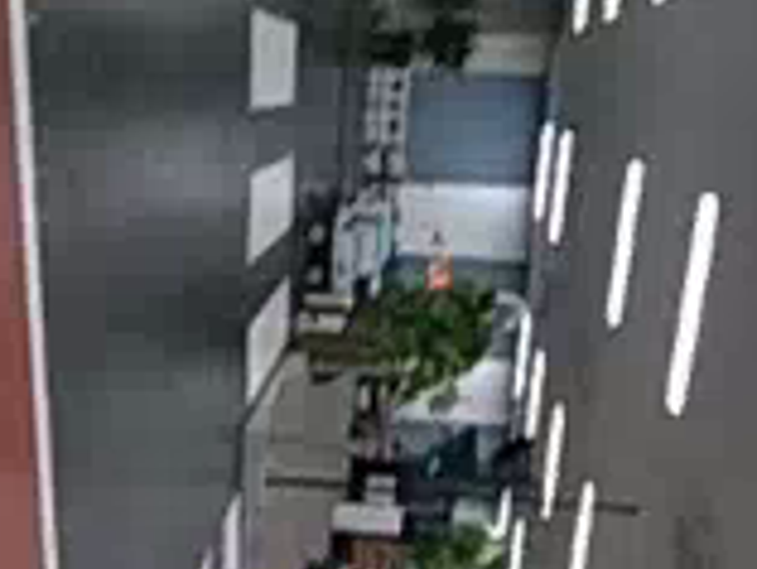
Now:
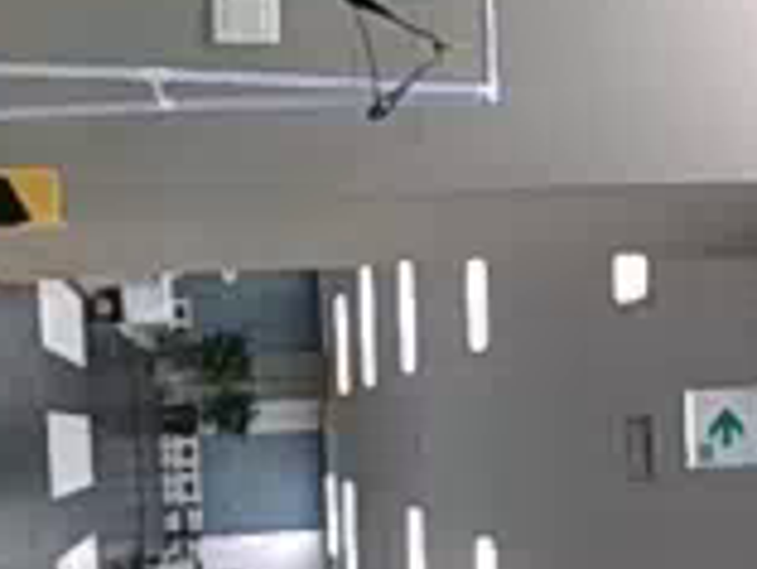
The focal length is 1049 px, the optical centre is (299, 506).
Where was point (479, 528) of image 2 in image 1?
[705, 187]
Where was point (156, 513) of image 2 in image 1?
[356, 152]
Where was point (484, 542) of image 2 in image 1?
[708, 203]
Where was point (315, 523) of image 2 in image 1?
[524, 179]
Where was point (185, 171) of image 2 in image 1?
out of view
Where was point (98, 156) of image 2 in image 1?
out of view
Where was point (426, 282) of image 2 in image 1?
out of view
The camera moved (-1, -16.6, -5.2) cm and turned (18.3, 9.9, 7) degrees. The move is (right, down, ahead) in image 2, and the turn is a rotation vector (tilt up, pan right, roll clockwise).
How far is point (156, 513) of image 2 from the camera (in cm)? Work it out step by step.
Match in image 1: (356, 152)
Lens distortion: small
Corrected for the turn = (356, 152) rotated by (-18.3, -9.9, -7) degrees = (153, 505)
Parallax in y = 505 - 513 = -8 px, too small to triangulate
Depth by eye ~ 1106.2 cm
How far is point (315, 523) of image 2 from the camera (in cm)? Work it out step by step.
Match in image 1: (524, 179)
Lens distortion: small
Corrected for the turn = (524, 179) rotated by (-18.3, -9.9, -7) degrees = (313, 514)
Parallax in y = 514 - 523 = -9 px, too small to triangulate
Depth by eye ~ 1116.3 cm
